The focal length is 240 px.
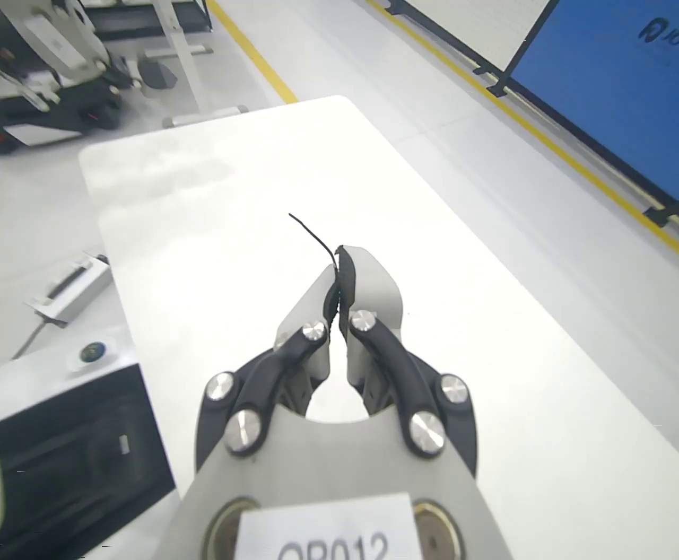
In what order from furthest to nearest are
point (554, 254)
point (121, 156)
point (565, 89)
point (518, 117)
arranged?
1. point (518, 117)
2. point (565, 89)
3. point (554, 254)
4. point (121, 156)

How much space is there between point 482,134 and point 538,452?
1.63m

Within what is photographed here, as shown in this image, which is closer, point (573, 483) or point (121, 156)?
point (573, 483)

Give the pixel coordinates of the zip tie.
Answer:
(313,235)

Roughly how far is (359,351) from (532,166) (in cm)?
175.5

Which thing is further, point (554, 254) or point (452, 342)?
point (554, 254)

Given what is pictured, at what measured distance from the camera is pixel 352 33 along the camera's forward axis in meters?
1.82

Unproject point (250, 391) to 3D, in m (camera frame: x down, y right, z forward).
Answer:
(0.035, -0.029, 0.064)

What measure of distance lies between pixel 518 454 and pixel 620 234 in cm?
152.9

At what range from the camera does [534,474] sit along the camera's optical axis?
1.044ft

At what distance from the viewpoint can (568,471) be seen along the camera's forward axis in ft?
1.06

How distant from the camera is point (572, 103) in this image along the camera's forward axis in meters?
1.32

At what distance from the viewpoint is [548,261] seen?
3.742ft

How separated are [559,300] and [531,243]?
0.29 m

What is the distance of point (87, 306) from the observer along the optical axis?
70.0 cm

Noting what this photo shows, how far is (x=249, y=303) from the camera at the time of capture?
14.17 inches

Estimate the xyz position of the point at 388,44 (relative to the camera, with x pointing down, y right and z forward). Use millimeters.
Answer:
(-1665, 235, 1805)

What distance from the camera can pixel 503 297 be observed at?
416 mm
